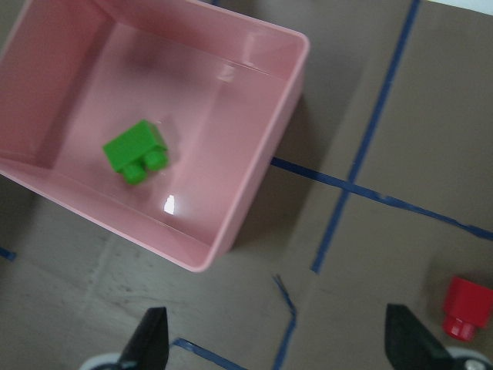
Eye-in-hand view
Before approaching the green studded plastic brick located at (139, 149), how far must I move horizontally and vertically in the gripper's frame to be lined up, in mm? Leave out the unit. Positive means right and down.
(-139, -70)

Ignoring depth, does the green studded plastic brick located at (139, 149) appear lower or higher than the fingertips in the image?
higher

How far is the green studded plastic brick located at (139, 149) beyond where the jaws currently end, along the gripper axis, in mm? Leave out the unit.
268

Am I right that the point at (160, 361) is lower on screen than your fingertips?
yes

